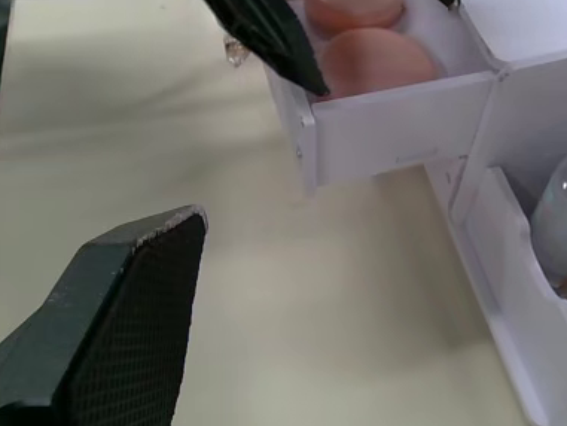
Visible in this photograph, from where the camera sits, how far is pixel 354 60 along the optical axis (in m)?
0.257

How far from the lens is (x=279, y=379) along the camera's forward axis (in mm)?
273

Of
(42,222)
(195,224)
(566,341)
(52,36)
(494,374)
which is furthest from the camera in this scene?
(52,36)

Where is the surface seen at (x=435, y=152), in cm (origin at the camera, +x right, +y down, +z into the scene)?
(6.6, -2.6, 24.7)

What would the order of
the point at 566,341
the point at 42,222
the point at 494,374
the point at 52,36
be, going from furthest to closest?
the point at 52,36 → the point at 42,222 → the point at 494,374 → the point at 566,341

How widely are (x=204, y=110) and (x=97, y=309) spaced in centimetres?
30.6

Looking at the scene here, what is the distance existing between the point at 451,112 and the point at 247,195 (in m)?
0.136

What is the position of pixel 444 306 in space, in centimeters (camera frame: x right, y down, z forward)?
(8.0, 4.6, 28.8)

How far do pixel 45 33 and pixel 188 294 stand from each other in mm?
369

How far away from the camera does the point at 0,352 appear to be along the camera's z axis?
2.59 inches

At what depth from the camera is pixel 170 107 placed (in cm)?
36.6

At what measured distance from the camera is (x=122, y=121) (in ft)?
1.188

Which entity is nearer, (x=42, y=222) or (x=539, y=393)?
(x=539, y=393)

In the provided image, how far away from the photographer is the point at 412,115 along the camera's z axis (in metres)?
0.221

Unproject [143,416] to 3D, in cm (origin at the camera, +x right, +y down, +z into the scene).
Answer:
(-1.7, 2.5, 7.8)

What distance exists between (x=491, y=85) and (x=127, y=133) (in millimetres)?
221

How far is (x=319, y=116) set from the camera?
0.209 meters

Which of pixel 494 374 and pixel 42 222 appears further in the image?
pixel 42 222

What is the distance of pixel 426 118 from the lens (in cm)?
22.5

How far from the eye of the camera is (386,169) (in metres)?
0.245

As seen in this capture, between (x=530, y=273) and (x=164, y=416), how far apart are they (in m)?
0.190

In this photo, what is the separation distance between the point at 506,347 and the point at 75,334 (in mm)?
237

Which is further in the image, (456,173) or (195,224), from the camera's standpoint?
(456,173)
